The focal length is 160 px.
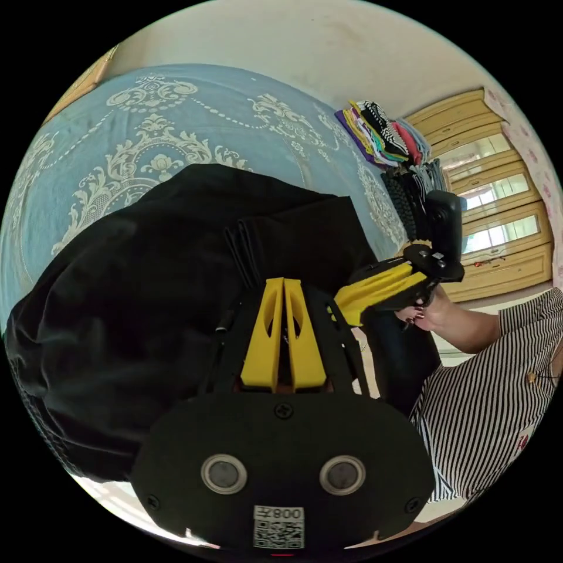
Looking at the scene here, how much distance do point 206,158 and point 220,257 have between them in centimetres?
18.1

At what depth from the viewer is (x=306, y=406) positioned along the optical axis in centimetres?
4.8

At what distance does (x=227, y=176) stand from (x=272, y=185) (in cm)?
7.6

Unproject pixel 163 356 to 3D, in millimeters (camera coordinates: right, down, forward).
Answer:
(-123, 70, 131)

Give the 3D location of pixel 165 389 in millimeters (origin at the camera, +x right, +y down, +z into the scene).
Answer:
(-121, 103, 121)

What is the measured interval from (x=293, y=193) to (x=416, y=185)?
0.838 meters

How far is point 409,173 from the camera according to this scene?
1.963ft

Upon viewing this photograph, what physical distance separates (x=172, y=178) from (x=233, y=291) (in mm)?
172

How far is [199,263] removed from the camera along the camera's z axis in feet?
0.567

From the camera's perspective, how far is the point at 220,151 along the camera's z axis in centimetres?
21.6

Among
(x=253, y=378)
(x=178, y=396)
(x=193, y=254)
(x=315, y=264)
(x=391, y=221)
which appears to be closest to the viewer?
(x=253, y=378)

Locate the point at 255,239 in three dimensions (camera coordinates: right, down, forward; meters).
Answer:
(-0.038, -0.065, 0.213)

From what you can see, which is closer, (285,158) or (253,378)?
(253,378)

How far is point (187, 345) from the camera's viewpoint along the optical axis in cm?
14.9

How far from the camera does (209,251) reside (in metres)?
0.182

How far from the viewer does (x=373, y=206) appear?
0.520 metres

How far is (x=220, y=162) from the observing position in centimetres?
21.5

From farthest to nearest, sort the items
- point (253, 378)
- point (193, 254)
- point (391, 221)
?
point (391, 221), point (193, 254), point (253, 378)

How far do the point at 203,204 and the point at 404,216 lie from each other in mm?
976

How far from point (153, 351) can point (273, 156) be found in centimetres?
39.2

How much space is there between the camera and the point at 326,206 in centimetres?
29.5

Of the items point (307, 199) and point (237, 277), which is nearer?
point (237, 277)

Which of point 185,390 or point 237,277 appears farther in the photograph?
point 237,277
